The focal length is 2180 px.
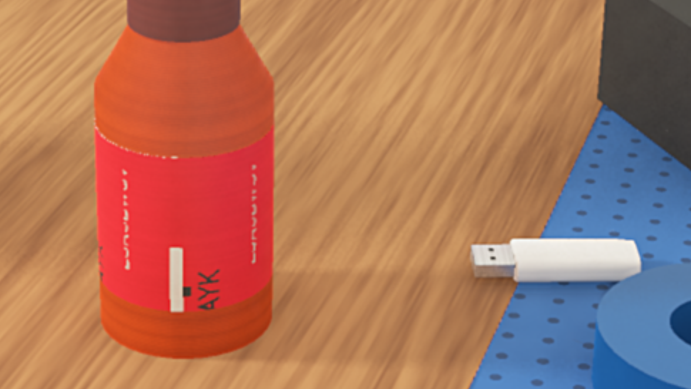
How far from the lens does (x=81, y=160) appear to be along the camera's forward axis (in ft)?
2.312

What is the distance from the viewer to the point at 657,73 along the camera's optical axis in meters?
0.715

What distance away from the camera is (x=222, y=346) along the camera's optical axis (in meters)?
0.598

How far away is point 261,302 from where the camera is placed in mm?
604

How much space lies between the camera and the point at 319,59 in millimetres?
782

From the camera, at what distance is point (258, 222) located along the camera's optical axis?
23.25 inches

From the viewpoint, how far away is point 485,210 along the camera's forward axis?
2.230 feet

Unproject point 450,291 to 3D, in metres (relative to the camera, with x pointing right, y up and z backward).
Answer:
(0.031, -0.028, -0.634)

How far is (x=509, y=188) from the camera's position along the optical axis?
693 mm

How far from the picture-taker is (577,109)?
2.457 feet
